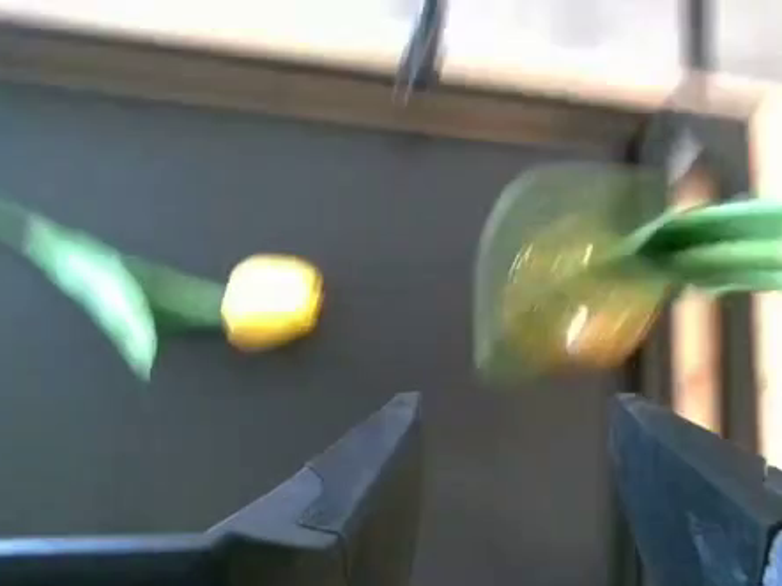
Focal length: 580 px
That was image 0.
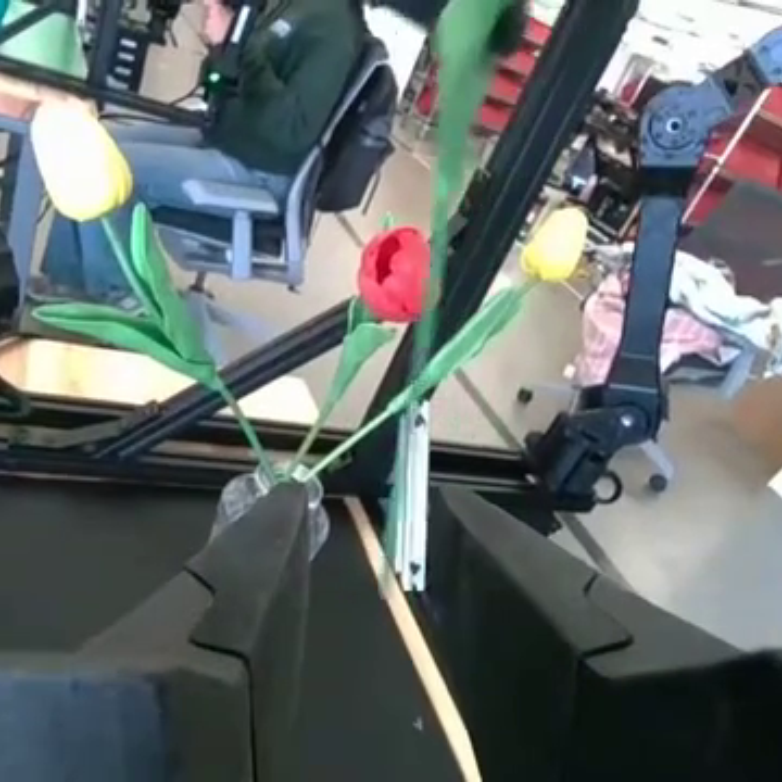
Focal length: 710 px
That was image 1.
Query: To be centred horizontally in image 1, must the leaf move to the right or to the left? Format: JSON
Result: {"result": "right"}
